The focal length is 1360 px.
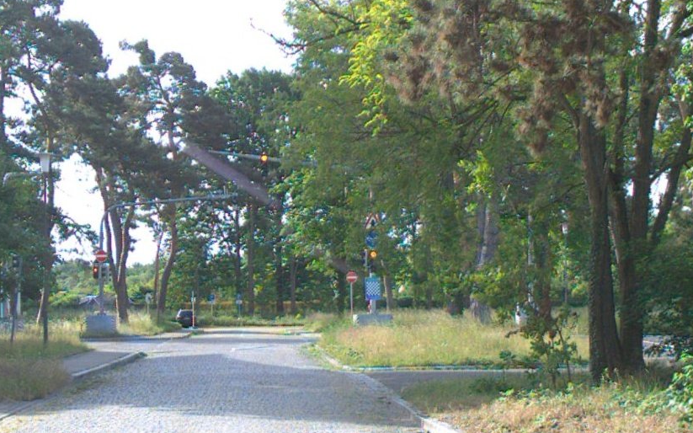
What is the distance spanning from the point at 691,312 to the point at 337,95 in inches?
266

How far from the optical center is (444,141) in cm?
2218

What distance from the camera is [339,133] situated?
73.6 feet

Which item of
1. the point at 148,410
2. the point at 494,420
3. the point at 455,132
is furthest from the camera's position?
the point at 455,132

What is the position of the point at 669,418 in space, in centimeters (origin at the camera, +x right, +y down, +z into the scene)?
(325, 194, 1376)

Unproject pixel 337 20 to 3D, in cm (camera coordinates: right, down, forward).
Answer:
(-18, -332, 2450)

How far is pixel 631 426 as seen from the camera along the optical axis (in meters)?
12.6

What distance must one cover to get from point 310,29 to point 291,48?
0.52 meters

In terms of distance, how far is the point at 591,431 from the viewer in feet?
45.4

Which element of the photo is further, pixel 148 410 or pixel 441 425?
pixel 148 410

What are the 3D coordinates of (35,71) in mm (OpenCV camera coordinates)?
(-17750, -7897, 77500)

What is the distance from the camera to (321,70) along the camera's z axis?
77.6 ft

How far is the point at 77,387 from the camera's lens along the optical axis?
1032 inches

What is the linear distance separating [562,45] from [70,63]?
186 ft

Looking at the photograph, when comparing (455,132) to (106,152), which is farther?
(106,152)

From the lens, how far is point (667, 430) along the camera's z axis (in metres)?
12.6

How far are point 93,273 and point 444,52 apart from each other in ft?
198

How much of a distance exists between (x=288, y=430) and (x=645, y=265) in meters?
7.53

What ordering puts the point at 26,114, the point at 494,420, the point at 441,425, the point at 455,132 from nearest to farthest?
the point at 494,420 → the point at 441,425 → the point at 455,132 → the point at 26,114

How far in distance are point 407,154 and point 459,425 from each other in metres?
6.39

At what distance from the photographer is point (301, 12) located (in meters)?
24.9

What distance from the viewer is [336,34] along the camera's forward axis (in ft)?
69.1
